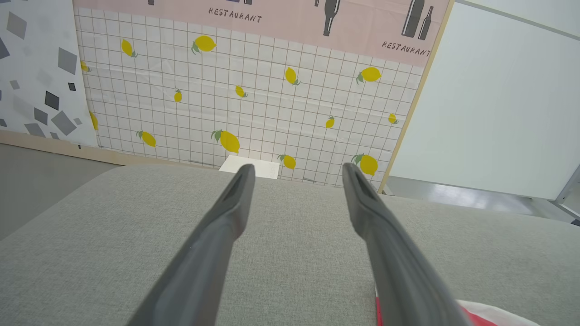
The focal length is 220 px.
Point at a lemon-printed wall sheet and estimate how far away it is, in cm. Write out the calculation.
Location: (226, 92)
Opposite edges: (84, 76), (401, 126)
Size in pixels = sqrt((401 - 84)**2 + (126 - 76)**2) = 321 px
True size ~ 123.4 cm
Depth = focal length * true size / size in pixels = 220 * 123.4 / 321 = 84.6 cm
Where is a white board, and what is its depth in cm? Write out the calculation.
Location: (490, 141)
Opposite edges: (479, 188), (527, 24)
Size in pixels = sqrt((527 - 479)**2 + (188 - 24)**2) = 171 px
True size ~ 79.4 cm
Depth = focal length * true size / size in pixels = 220 * 79.4 / 171 = 102.2 cm
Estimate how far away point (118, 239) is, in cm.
24.8
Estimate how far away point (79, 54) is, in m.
0.772
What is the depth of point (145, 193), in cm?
33.3
